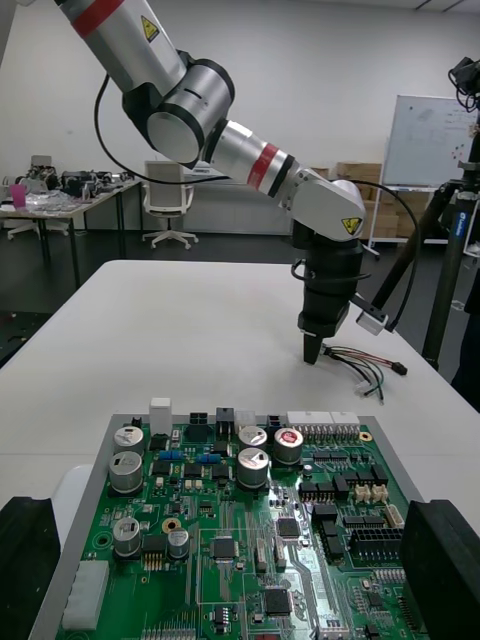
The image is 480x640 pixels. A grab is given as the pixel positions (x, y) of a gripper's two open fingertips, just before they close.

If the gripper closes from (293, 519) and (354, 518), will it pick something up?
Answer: Yes

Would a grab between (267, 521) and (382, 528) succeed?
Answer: No

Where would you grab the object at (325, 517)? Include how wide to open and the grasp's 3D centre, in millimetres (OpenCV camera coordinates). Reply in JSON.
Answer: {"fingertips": [[299, 521], [349, 516]], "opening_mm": 27, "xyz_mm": [48, 105, 207]}

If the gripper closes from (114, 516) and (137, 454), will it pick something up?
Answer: No

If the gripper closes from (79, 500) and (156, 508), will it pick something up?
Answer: No

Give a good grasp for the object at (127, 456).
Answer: [[69, 482], [183, 478]]

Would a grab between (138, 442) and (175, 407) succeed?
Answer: Yes

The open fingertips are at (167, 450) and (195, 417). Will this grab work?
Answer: No

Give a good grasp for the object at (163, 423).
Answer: [[151, 443], [180, 412]]

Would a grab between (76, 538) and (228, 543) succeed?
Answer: Yes

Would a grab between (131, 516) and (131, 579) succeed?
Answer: Yes

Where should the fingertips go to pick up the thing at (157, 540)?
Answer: [[145, 568], [150, 522]]

